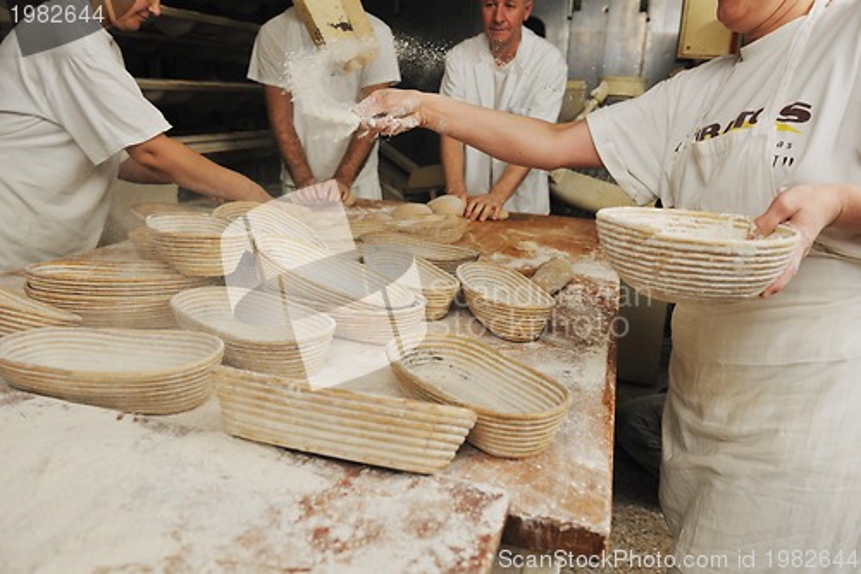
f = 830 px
Q: The wicker banneton basket located at 340,423 is less than 6.4 feet from camera, true? Return JSON.
A: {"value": true}
Q: How far is pixel 28,418 from me, looking through this camera in feet? Return JSON.
A: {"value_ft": 3.4}
Q: Guess how far the white t-shirt located at 338,90 is from the lens. Measure in feet. Return JSON.
A: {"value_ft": 9.1}
